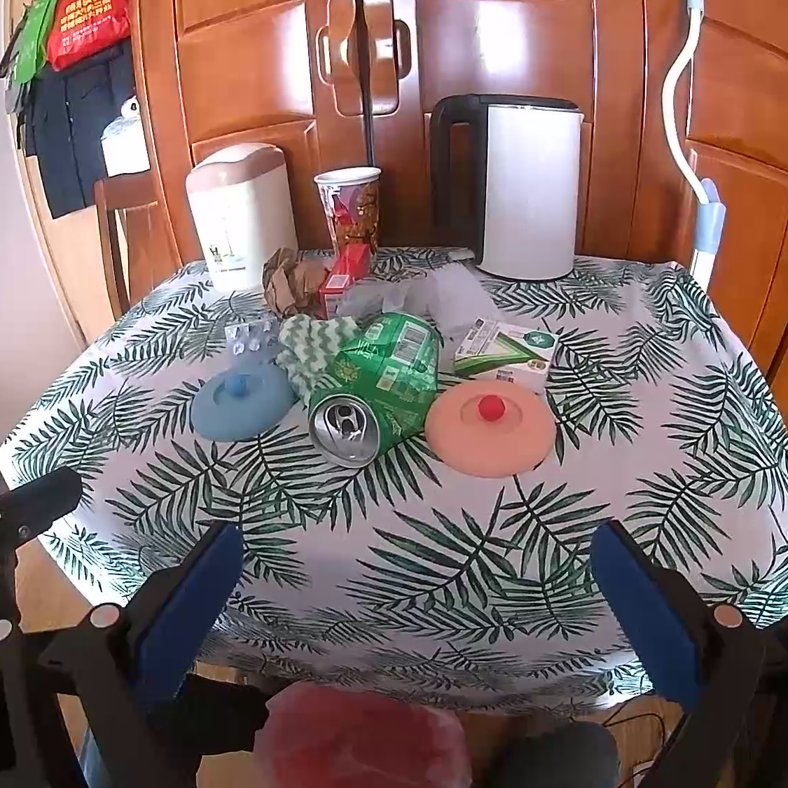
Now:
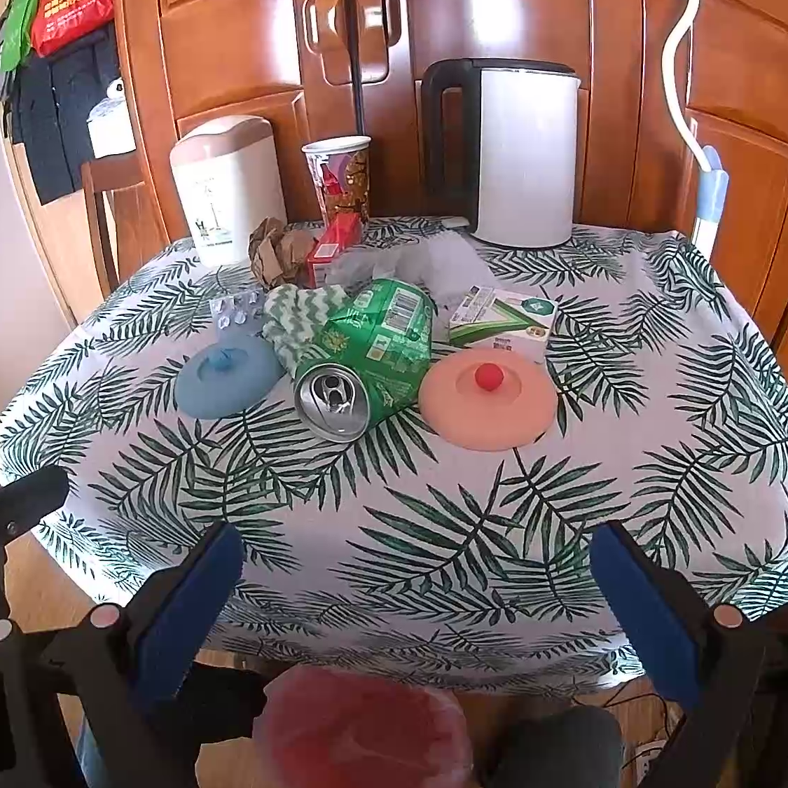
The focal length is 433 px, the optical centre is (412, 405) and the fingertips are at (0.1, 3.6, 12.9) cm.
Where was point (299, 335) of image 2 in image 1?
[312, 365]
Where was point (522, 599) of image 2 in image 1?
[520, 617]
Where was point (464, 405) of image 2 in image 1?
[467, 434]
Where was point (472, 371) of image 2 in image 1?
[476, 402]
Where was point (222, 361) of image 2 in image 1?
[237, 387]
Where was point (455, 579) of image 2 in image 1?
[457, 597]
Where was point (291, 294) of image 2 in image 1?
[305, 324]
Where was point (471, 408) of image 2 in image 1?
[473, 436]
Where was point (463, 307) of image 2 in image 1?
[468, 340]
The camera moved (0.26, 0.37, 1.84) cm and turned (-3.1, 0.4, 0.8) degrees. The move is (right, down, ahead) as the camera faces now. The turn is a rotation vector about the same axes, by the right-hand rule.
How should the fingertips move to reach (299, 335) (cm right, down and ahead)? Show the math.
Same point in image 1: (312, 365)
Lens distortion: small
Without the rotation = (312, 365) rotated by (3.1, -0.4, -0.8) degrees = (307, 343)
Disparity in x = 307 - 299 = 8 px, too small to triangulate
Depth: about 30.8 cm
Right of the camera: about -8.3 cm
Down from the camera: about -5.1 cm
Offset = (right, down, depth) - fingertips = (-8.3, -5.1, 30.8) - (0.1, 3.6, 12.9) = (-8.4, -8.7, 17.9) cm
Between the fingers? no
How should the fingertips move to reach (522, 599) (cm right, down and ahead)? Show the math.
Same point in image 1: (520, 617)
Lens distortion: too large to triangulate
Depth: about 24.7 cm
Right of the camera: about 7.0 cm
Down from the camera: about 12.2 cm
Offset = (right, down, depth) - fingertips = (7.0, 12.2, 24.7) - (0.1, 3.6, 12.9) = (6.9, 8.6, 11.8) cm
Between the fingers? no
